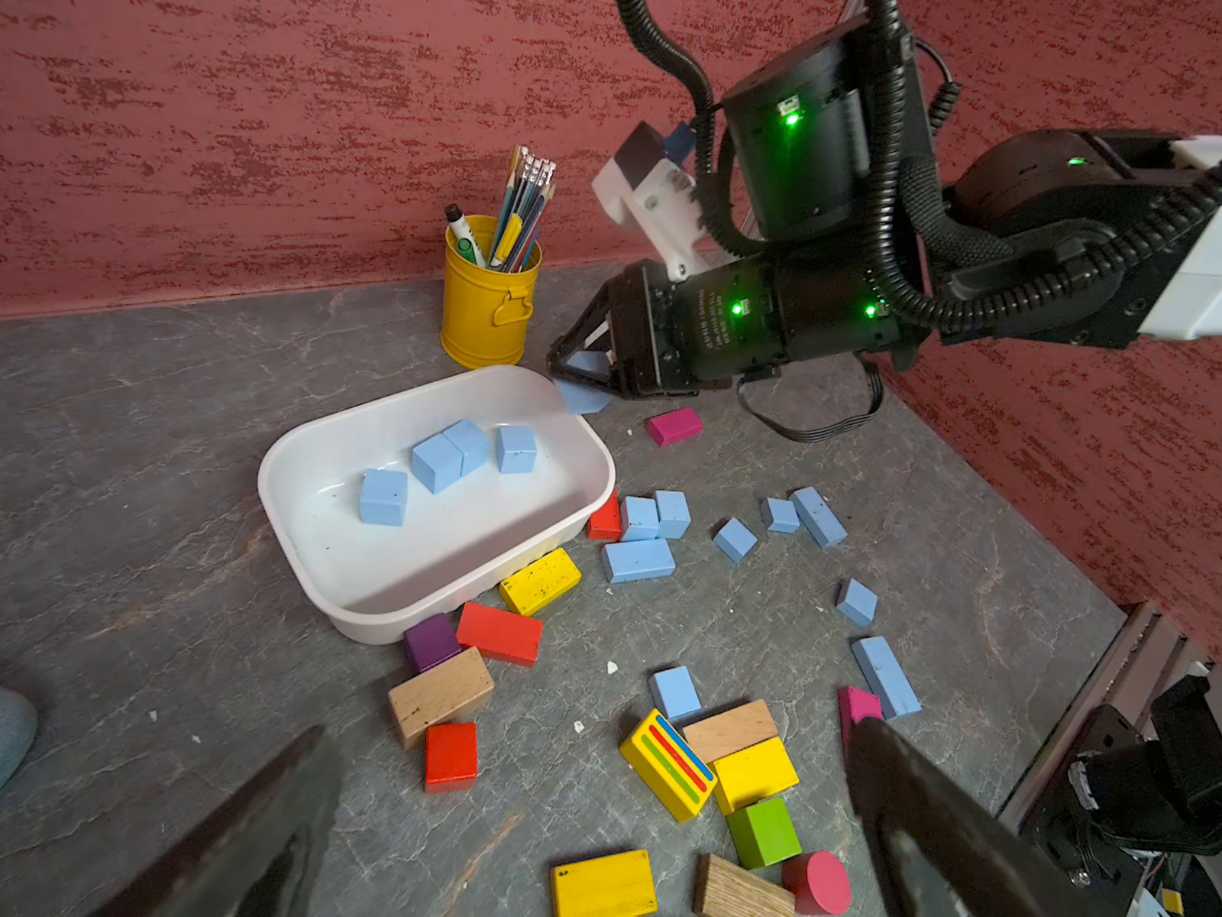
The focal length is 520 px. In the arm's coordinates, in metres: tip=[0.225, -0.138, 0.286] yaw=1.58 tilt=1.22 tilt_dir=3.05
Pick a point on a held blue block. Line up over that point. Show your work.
Held blue block: at (580, 396)
Spot straight below the gripper: (468, 886)
Error right in the picture ≈ 0.023 m
Error up in the picture ≈ 0.230 m
Picture right, in the arm's axes = (cos(yaw), sin(yaw)) = (cos(1.58), sin(1.58)) = (-0.009, 1.000)
Picture up, in the arm's axes = (-sin(yaw), cos(yaw)) = (-1.000, -0.009)
Move = error right × picture right + error up × picture up = 0.023 × (-0.009, 1.000) + 0.230 × (-1.000, -0.009) = (-0.230, 0.021) m
Goal = tip + move = (0.225, -0.138) + (-0.230, 0.021) = (-0.005, -0.117) m
Distance to move = √((-0.230)² + 0.021²) = 0.231 m
Already lined up (within 0.02 m)? 0.231 ≥ 0.02, so no
